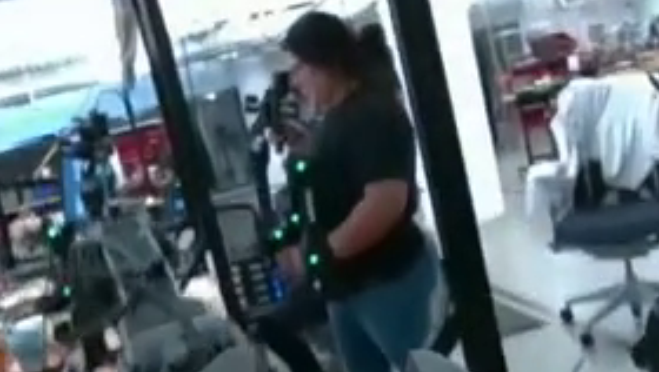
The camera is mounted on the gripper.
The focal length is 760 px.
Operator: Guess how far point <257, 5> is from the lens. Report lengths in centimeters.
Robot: I'd estimate 472.2 cm.
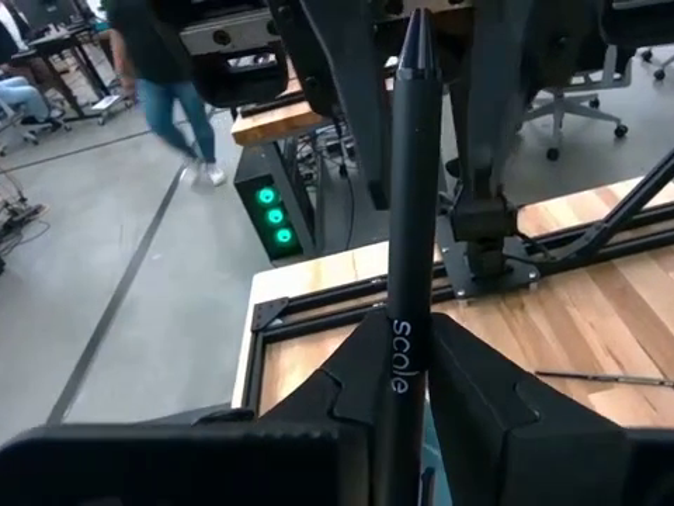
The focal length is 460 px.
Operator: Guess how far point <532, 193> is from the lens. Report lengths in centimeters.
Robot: I'd estimate 224.9 cm.
